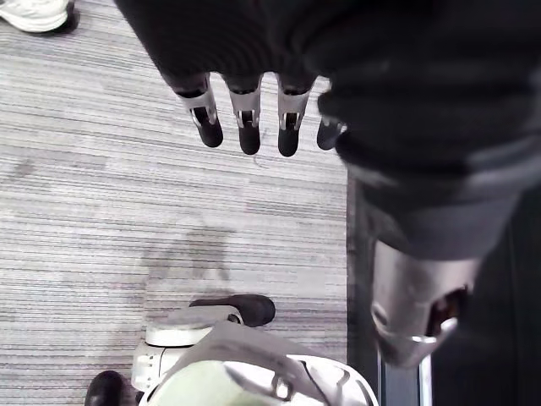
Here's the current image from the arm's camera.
Q1. What's the z-distance of the white shoe near (34, 13) from the camera? Measure in centimetres. Round it. Digits only.
A1. 57

Q2. What's the length of the vector from pixel (46, 200) to the white shoe near (34, 13)? Measure in centimetres. Round it. Digits only.
A2. 43

Q3. Pixel (46, 200) vs pixel (418, 238): is the first one farther from the camera? Write 1 for yes and 0 for no.
A3. 1

